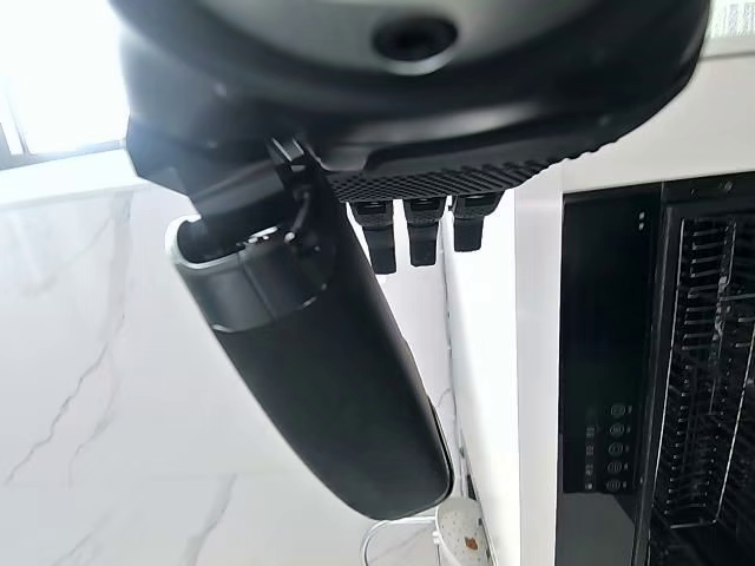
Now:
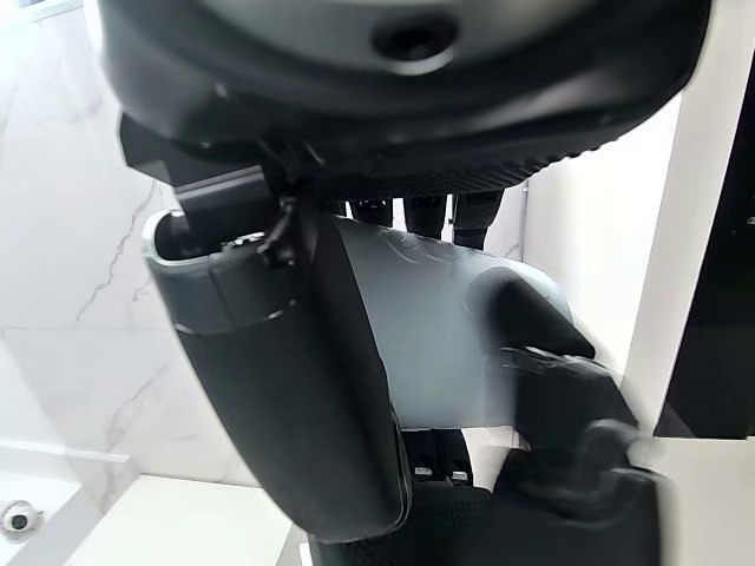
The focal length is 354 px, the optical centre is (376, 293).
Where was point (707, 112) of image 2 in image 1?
[528, 470]
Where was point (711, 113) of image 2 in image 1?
[531, 471]
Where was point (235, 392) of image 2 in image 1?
on the gripper
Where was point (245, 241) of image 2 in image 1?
moved
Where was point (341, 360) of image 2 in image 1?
on the gripper
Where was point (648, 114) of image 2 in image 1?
on the gripper
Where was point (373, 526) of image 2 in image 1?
on the gripper
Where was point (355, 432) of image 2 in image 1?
on the gripper
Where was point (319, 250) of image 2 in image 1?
on the gripper
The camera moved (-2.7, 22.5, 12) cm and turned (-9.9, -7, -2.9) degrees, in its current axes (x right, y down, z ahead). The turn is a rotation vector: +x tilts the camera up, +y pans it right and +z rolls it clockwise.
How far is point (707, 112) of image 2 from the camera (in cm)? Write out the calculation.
In image 1: (528, 470)
Lens distortion: small
With the camera's turn undone = (528, 470) rotated by (9.9, 7, 2.9) degrees = (561, 415)
Disparity in y = 415 - 112 = 303 px
Pixels from centre = 415 - 293 = 122 px
Depth = (focal length * move down - pixels from centre * move ahead) / disparity = (354 * 22.5 - 122 * 12) / 303 = (7965 - 1464) / 303 = 6501 / 303 = 21.5 cm
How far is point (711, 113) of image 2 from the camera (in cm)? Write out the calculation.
In image 1: (531, 471)
Lens distortion: small
With the camera's turn undone = (531, 471) rotated by (9.9, 7, 2.9) degrees = (564, 416)
Disparity in y = 416 - 113 = 303 px
Pixels from centre = 416 - 293 = 123 px
Depth = (focal length * move down - pixels from centre * move ahead) / disparity = (354 * 22.5 - 123 * 12) / 303 = (7965 - 1476) / 303 = 6489 / 303 = 21.4 cm
